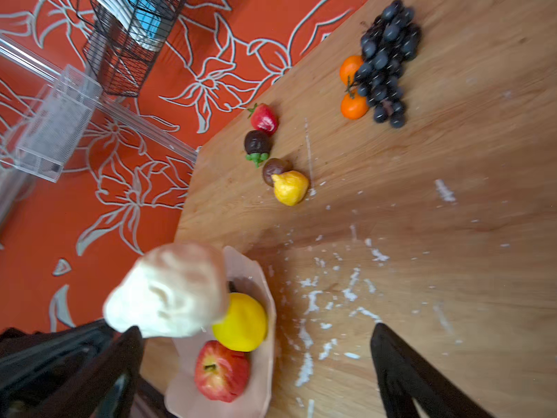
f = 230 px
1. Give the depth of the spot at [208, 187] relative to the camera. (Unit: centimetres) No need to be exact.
71 cm
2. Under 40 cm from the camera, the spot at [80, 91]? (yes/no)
no
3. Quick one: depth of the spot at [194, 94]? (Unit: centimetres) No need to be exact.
69 cm
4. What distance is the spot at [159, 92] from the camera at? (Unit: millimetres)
689 mm
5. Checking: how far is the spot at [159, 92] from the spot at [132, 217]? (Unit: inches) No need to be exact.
15 in
